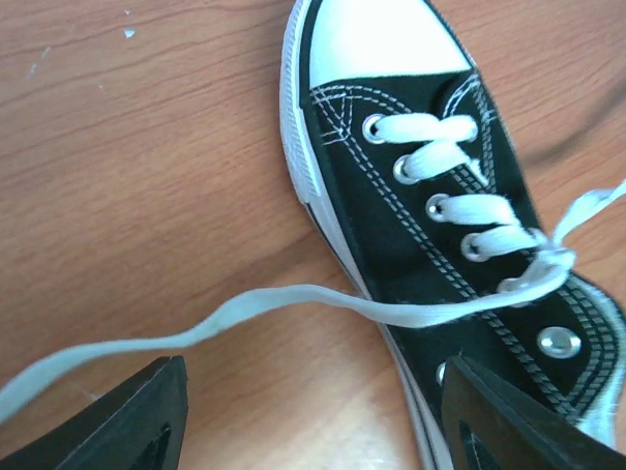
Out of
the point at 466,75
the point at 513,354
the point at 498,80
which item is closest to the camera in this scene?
the point at 513,354

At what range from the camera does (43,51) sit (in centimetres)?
15.1

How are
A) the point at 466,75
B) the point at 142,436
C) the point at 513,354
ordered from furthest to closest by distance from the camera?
the point at 466,75
the point at 513,354
the point at 142,436

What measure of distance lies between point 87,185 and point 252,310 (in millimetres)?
74

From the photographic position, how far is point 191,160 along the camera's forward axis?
0.509 ft

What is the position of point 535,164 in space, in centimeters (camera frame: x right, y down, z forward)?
(10.9, -3.5, 19.8)

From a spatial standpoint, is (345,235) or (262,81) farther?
(262,81)

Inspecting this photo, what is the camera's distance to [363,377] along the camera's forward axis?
15.3 cm

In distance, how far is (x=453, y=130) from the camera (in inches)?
5.54

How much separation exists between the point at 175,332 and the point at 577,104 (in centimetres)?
22.8

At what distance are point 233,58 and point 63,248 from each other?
0.100 meters

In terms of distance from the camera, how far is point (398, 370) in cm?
15.5

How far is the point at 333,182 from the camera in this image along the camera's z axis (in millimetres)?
137

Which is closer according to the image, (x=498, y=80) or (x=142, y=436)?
(x=142, y=436)

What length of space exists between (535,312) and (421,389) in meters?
0.043

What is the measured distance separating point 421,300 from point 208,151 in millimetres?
97

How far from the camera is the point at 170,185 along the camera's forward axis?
5.95 inches

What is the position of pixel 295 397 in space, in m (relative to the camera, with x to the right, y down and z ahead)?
(-0.006, 0.058, 0.146)

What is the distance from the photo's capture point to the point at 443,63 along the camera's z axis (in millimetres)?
150

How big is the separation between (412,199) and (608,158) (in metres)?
0.148

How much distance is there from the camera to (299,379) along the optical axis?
0.484 feet

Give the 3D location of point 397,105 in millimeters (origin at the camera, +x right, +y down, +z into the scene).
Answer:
(28, -43, 135)

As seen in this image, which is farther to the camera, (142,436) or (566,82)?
(566,82)
